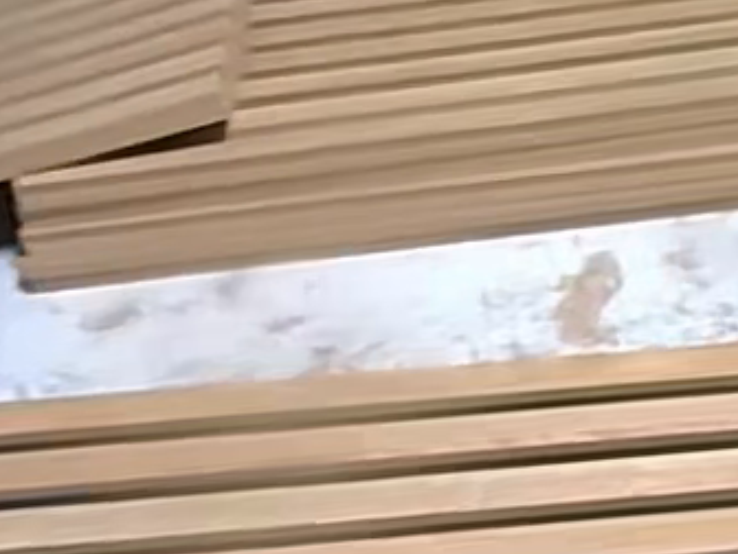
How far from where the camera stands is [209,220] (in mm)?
899

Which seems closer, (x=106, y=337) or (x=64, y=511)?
(x=64, y=511)

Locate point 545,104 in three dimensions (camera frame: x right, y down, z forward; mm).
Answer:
(118, -116, 867)

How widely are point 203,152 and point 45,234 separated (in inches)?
4.58

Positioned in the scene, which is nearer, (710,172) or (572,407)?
(572,407)

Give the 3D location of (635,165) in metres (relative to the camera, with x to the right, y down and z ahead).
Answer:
(0.179, -0.074, 0.865)

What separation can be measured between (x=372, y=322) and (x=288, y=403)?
0.233 m

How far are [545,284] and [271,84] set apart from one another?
0.226 metres

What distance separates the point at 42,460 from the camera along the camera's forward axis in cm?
66.0

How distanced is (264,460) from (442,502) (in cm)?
8.9

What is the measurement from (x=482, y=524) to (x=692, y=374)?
12.5 centimetres

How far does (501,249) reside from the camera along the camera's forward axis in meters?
0.907

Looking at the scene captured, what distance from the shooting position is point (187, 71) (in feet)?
2.866

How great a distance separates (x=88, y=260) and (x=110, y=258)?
0.046ft

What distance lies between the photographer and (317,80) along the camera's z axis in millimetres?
873

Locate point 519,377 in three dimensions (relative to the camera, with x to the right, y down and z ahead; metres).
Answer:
(0.074, 0.049, 0.640)

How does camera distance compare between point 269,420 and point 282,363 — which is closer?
point 269,420

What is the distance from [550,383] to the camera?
2.077 ft

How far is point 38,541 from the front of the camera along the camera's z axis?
625mm

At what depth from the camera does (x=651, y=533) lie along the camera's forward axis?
1.880 feet

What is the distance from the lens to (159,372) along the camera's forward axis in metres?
0.882
